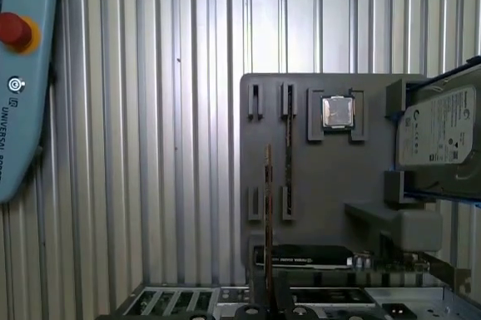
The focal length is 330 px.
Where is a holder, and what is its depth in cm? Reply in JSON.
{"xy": [336, 199], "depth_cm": 36.5}
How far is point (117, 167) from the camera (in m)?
0.369
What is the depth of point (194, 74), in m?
0.364
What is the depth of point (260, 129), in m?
0.362
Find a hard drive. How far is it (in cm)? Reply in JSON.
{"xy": [448, 140], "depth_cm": 27.1}
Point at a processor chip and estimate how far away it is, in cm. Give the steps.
Pixel: (339, 112)
Endpoints: (338, 96), (338, 129)
Apparent size = 129 - 96 = 33 px
Physical size ~ 3.5 cm
Depth = focal length * physical size / apparent size = 330 * 3.5 / 33 = 35.0 cm
